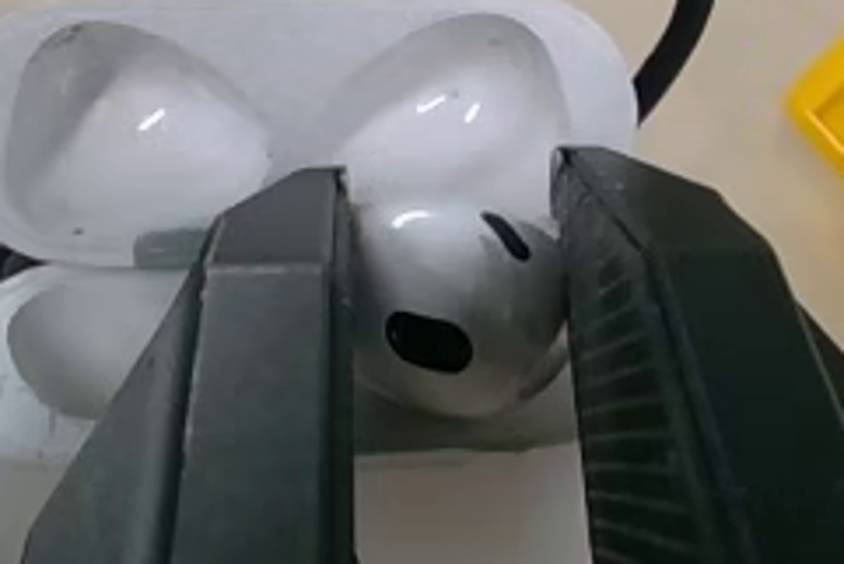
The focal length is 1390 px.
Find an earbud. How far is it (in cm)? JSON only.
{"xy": [460, 296], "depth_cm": 9.6}
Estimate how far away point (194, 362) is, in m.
0.071
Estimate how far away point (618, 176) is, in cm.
8.9
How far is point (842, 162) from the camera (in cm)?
36.6
